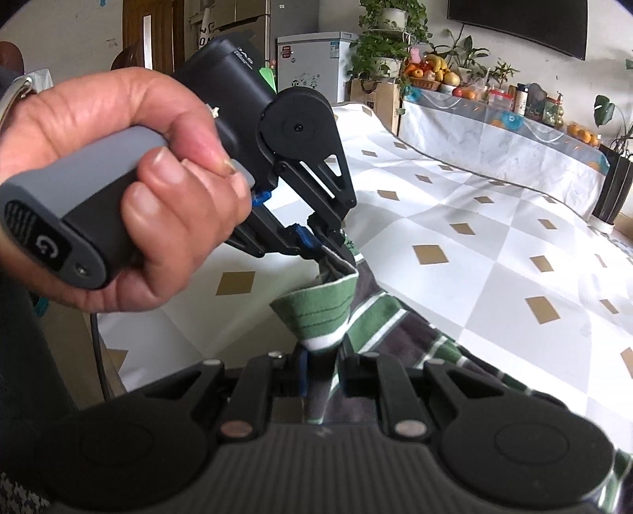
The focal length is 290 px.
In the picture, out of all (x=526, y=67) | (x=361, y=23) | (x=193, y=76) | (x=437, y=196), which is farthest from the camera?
(x=361, y=23)

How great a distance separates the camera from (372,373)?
3.65 inches

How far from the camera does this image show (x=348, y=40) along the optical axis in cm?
133.3

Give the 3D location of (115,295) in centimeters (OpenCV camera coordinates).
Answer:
(-8.7, 1.0, 10.0)

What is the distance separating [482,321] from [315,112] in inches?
10.35

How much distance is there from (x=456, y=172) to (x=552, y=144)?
88.6 centimetres

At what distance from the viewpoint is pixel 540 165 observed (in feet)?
3.810

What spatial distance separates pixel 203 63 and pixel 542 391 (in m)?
0.374

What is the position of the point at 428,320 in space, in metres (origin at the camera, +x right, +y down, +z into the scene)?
(0.107, 0.048, 0.285)

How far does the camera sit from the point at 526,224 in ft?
1.723

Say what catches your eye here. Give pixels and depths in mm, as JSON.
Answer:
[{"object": "checked tablecloth", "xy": [495, 245], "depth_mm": 465}, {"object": "sideboard", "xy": [495, 135], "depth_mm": 1250}, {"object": "white fridge", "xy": [313, 67], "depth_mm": 1516}, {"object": "striped garment", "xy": [380, 316], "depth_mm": 274}]

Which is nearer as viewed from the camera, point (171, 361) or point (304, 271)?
point (171, 361)

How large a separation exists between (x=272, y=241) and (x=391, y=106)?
156.3 cm

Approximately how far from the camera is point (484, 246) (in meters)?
0.465

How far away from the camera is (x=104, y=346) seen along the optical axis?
0.839 ft

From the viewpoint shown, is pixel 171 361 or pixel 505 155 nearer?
pixel 171 361

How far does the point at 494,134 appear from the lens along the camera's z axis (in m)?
1.252

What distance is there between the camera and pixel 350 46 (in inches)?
53.73
